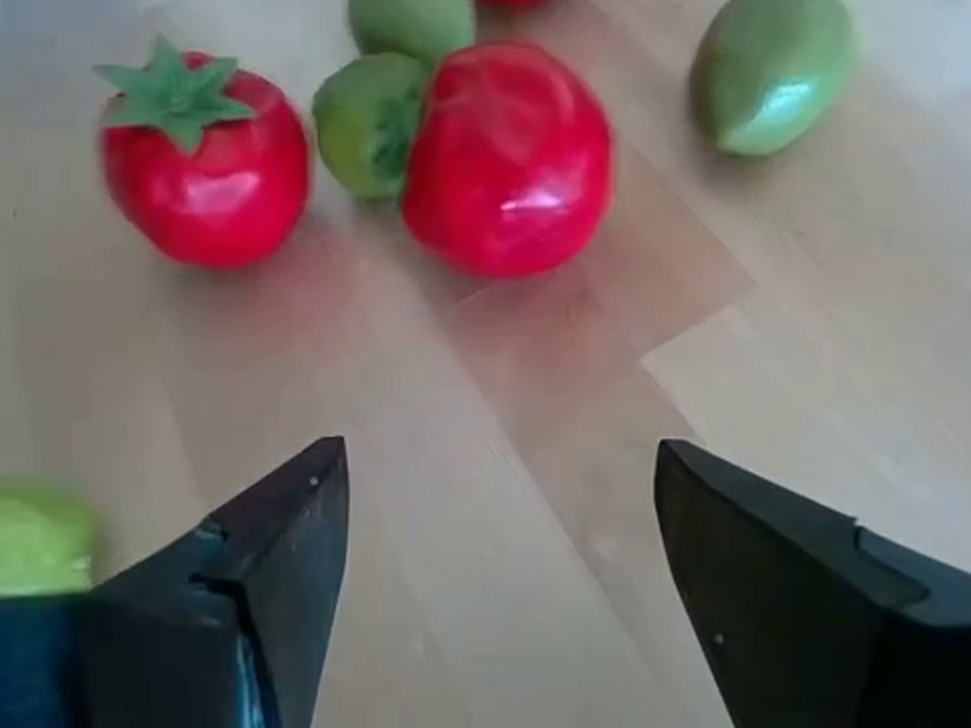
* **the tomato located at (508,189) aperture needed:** 6 cm
